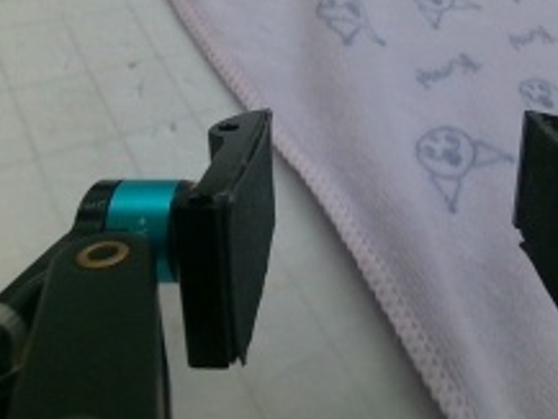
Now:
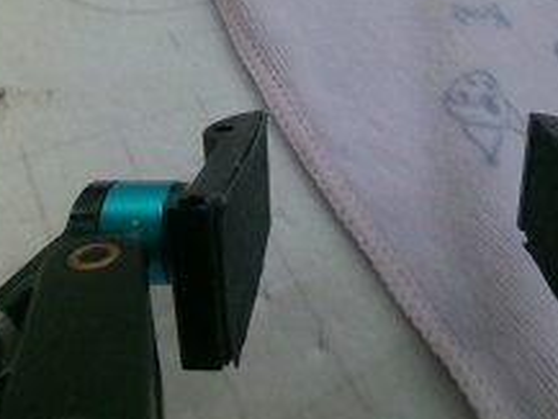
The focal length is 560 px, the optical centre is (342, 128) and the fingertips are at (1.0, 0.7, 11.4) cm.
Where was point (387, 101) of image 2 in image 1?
[273, 11]
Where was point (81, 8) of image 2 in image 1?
out of view
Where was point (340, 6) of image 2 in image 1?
out of view
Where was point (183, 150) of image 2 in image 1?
[116, 35]
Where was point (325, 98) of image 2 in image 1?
[228, 12]
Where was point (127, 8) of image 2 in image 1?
out of view
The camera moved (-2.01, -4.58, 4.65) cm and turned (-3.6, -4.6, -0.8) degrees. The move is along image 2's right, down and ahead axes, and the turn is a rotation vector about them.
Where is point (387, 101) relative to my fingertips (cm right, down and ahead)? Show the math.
In image 1: (273, 11)
Lens distortion: small
With the camera's turn undone = (273, 11) rotated by (3.6, 4.6, 0.8) degrees = (319, -26)
Parallax in y = -26 − 101 = -127 px
Pixels from centre = -26 − 128 = -154 px
Depth = (focal length × move down − pixels from centre × move ahead) / parallax = (560 × (-4.58) − (-154) × 4.65) / (-127) = (-2564.8 − (-716.1)) / (-127) = -1848.7 / (-127) = 14.6 cm
Right of the camera = (x − centre x) × depth / focal length = (387 − 342) × 14.6 / 560 = 1.2 cm
Down from the camera = (y − centre y) × depth / focal length = (101 − 128) × 14.6 / 560 = -0.7 cm
From the fingertips = (right, down, depth) − fingertips = (1.2, -0.7, 14.6) − (1.0, 0.7, 11.4) = (0.2, -1.4, 3.2) cm
Would closing now pinch that exact spot? no
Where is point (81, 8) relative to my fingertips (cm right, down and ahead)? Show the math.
In image 1: out of view, so can't triangulate
Depth by eye ≈ 14.5 cm
Right of the camera = (x − centre x) × depth / focal length = (81 − 342) × 14.5 / 560 = -6.8 cm
Down from the camera = (y − centre y) × depth / focal length = (8 − 128) × 14.5 / 560 = -3.1 cm
From the fingertips = (right, down, depth) − fingertips = (-6.8, -3.1, 14.5) − (1.0, 0.7, 11.4) = (-7.8, -3.8, 3.1) cm
Would closing now pinch that exact spot? no
